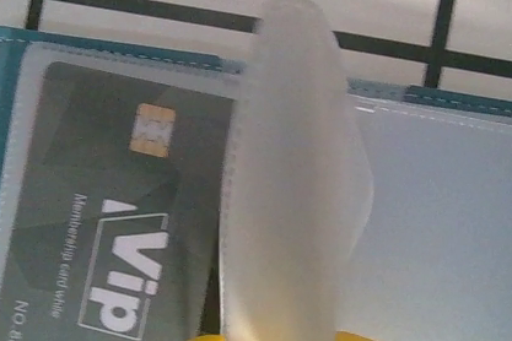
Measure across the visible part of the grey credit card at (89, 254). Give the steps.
Real size ≈ 4.7 cm
Opposite edges: (11, 238), (206, 280)
Apparent size = √((206 - 11)² + (280 - 238)²) = 199 px
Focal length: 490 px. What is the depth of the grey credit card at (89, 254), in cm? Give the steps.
Distance = focal length × real size / apparent size = 490 × 4.7 / 199 = 11.6 cm
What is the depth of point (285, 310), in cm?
10.1
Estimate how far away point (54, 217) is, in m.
0.111
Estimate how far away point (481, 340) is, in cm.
10.4
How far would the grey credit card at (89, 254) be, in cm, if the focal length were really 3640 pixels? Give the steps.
Distance = focal length × real size / apparent size = 3640 × 4.7 / 199 = 86.0 cm
